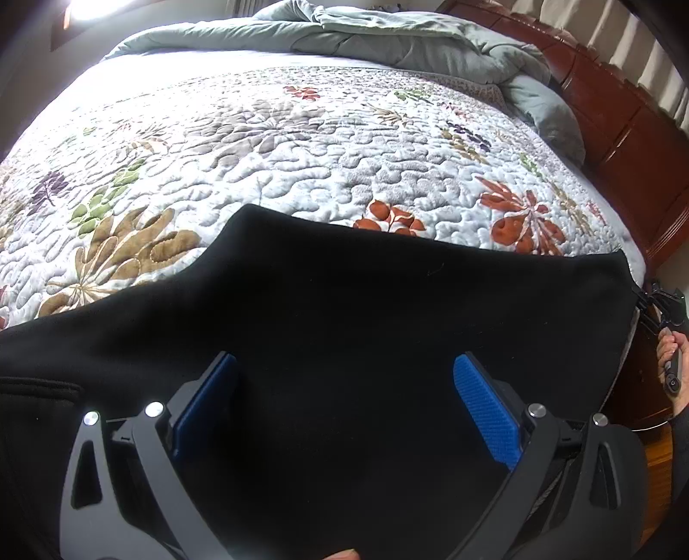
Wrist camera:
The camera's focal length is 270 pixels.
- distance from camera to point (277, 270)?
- about 12.5 cm
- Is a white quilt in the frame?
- yes
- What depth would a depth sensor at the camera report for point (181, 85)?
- about 33.5 cm
